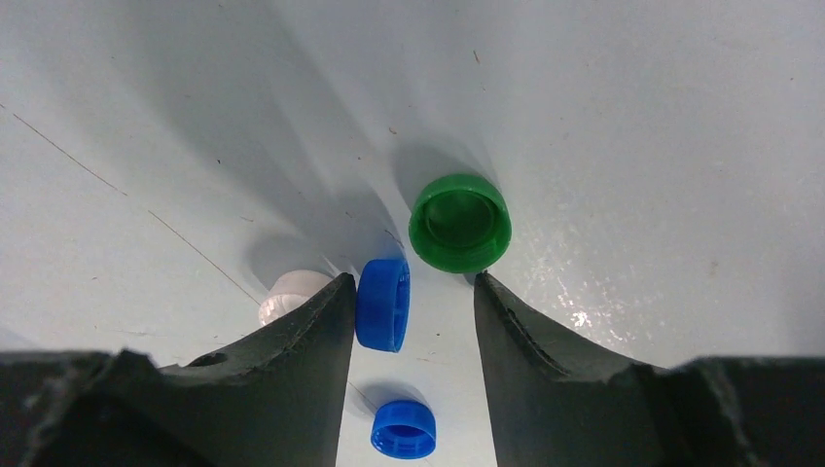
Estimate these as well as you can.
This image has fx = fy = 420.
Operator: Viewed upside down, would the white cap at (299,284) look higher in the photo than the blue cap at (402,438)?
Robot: No.
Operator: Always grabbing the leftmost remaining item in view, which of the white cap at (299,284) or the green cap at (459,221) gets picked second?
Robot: The green cap.
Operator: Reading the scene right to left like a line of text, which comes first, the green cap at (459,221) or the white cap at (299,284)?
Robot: The green cap.
